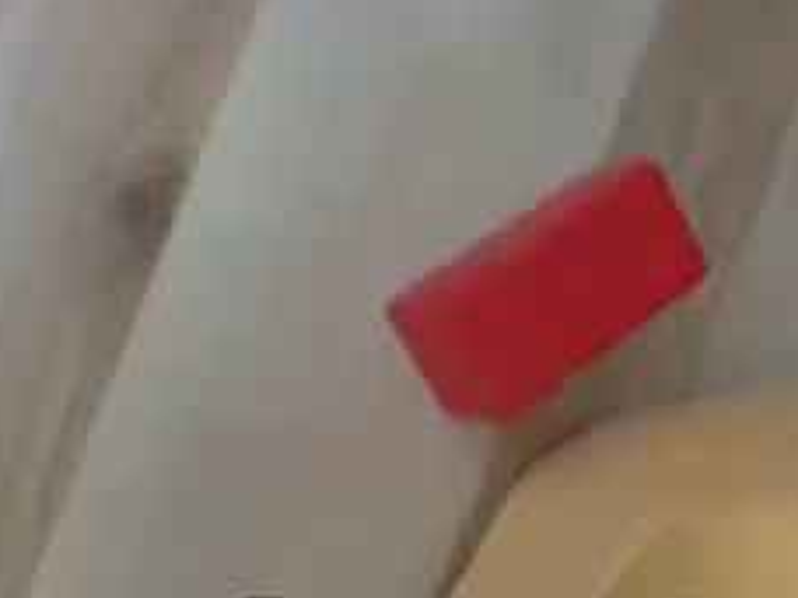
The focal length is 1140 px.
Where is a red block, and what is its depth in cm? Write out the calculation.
Location: (572, 274)
Endpoints: (426, 375), (679, 213)
Span in the image = √((679 − 426)² + (375 − 213)²) = 300 px
Physical span ≈ 6.5 cm
Depth = focal length × physical span ÷ span in the image = 1140 × 6.5 ÷ 300 = 24.7 cm
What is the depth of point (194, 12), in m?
0.232
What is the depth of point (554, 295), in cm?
23.7
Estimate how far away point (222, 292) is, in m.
0.242
